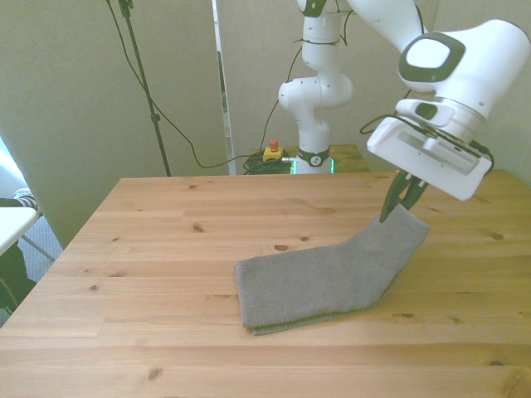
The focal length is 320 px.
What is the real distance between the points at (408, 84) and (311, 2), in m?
0.365
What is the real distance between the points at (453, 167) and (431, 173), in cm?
3.7
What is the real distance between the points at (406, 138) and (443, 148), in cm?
6.3
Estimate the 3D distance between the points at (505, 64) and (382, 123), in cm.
18.0
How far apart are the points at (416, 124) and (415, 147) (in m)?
0.038
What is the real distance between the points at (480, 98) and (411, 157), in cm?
12.5
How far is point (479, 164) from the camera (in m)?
0.529
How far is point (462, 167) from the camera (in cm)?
53.4
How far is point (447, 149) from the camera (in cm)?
52.5
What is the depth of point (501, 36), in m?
0.461
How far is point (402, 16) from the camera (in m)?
0.650
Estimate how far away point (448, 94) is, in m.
0.497
